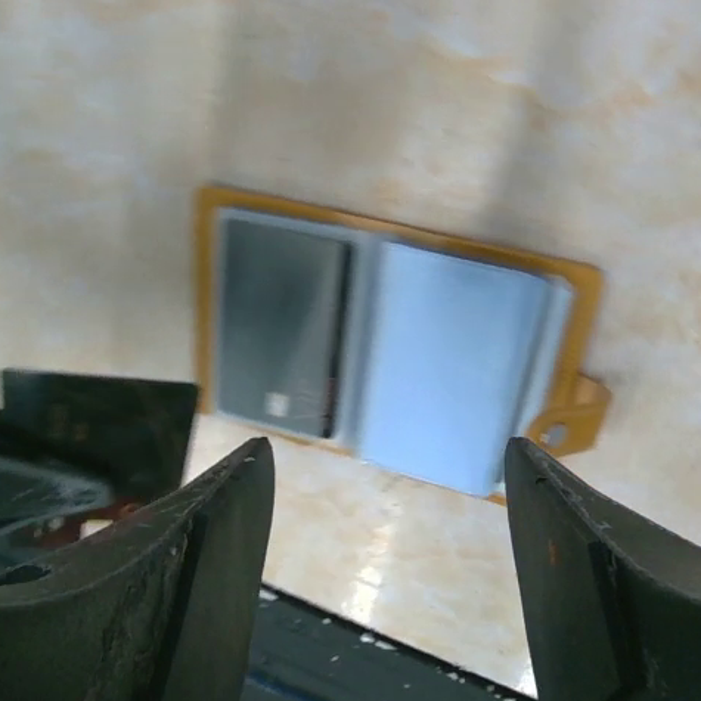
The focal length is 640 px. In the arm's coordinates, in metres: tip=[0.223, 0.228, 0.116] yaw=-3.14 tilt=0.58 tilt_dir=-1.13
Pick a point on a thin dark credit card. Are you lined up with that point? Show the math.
Thin dark credit card: at (98, 428)
Going straight down, the gripper lands at: (463, 329)
Error right in the image ≈ -0.104 m
Error up in the image ≈ -0.021 m
Image right, in the arm's axes = (cos(yaw), sin(yaw)) = (cos(-3.14), sin(-3.14)) = (-1.000, -0.002)
Image up, in the arm's axes = (-sin(yaw), cos(yaw)) = (0.002, -1.000)
Move = error right × image right + error up × image up = -0.104 × (-1.000, -0.002) + (-0.021) × (0.002, -1.000) = (0.104, 0.021) m
Goal = tip + move = (0.223, 0.228) + (0.104, 0.021) = (0.327, 0.249) m
Length of the move = √(0.104² + 0.021²) = 0.106 m
Lined up (within 0.02 m)? 0.106 ≥ 0.02, so no
